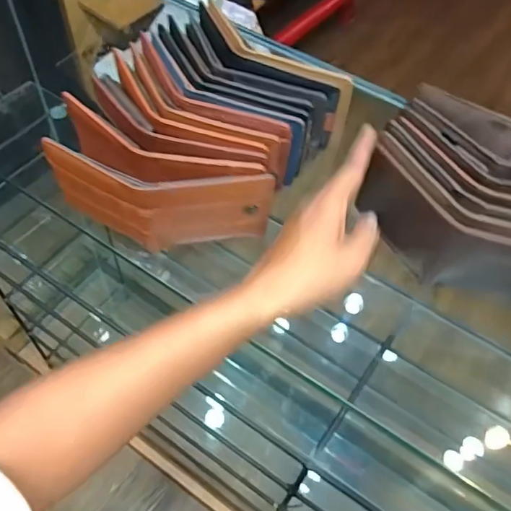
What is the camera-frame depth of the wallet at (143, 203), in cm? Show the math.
Opposite edges: (46, 161), (273, 199)
Real span across the view ≈ 21.7 cm
Span in the image = sqrt((273 - 46)^2 + (199 - 161)^2) = 230 px
Focal length ≈ 490 px
Depth = focal length * real span / span in the image = 490 * 21.7 / 230 = 46.2 cm
